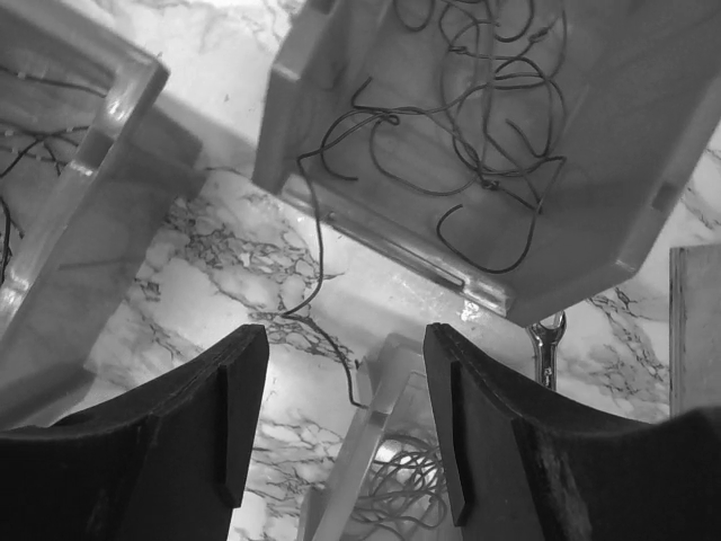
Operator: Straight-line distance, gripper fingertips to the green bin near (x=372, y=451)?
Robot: 0.076 m.
